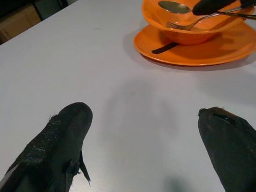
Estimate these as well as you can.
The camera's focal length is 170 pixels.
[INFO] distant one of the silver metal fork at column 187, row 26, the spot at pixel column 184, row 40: The silver metal fork at column 187, row 26
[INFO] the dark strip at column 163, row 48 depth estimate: 33 centimeters
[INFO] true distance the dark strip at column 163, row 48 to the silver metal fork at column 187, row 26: 8 centimeters
